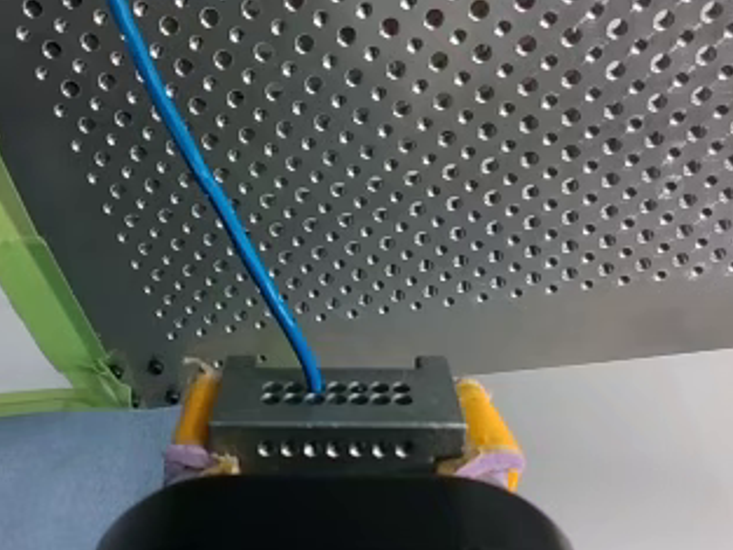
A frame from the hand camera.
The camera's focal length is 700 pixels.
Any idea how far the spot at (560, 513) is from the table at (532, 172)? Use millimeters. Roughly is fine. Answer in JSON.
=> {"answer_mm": 548}
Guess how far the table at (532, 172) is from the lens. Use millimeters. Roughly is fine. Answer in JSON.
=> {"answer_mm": 376}
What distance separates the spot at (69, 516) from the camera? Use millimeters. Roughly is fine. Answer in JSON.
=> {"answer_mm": 634}
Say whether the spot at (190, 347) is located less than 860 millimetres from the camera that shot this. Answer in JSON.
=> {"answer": true}
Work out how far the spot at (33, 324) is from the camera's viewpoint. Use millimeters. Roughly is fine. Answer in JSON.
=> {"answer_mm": 449}
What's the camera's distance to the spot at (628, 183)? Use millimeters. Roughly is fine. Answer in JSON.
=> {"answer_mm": 380}
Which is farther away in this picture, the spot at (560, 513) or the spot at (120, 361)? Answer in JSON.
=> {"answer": "spot at (560, 513)"}
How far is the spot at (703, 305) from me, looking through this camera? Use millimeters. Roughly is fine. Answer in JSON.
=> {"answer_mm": 433}
